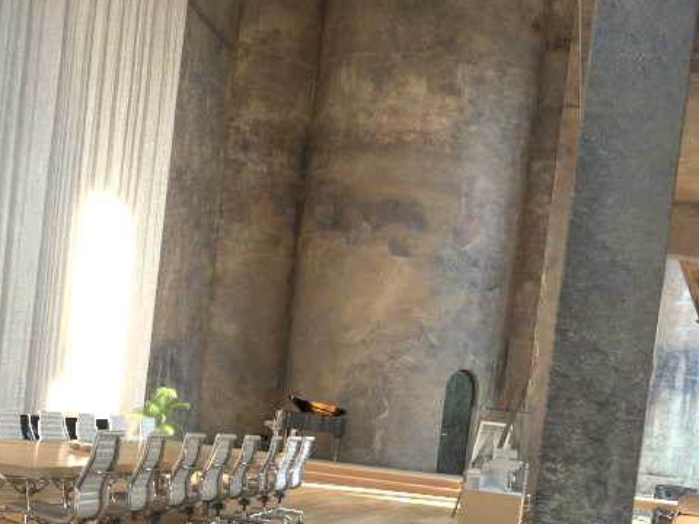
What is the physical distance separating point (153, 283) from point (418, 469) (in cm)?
704

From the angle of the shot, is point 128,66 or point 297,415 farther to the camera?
point 297,415

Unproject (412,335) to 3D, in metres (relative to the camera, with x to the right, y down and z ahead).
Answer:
(1.34, 1.55, 27.25)

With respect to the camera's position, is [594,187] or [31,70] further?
[31,70]

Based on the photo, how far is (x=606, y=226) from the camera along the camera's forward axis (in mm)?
5785

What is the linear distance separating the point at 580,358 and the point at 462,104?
22521 millimetres

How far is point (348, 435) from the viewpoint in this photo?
89.2 feet

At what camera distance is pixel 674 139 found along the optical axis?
5.78 metres

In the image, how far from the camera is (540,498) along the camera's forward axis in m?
5.66

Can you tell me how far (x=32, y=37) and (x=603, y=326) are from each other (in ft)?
47.3

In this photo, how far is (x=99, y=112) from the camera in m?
21.2

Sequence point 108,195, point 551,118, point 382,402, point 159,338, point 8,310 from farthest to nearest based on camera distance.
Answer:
point 551,118
point 382,402
point 159,338
point 108,195
point 8,310

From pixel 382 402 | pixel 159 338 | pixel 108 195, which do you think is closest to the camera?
pixel 108 195

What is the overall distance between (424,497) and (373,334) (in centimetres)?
495

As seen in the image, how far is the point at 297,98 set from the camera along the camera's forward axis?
29.7m

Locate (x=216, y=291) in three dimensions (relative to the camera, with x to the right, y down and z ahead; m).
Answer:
(-2.90, 0.67, 28.38)

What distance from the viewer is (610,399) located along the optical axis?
223 inches

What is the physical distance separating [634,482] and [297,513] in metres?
9.32

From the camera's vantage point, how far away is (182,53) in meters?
25.5

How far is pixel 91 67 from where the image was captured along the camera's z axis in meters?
20.8

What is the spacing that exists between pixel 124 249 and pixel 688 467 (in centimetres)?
1217

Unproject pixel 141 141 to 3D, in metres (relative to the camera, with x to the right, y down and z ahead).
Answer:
(-3.59, -2.02, 23.12)
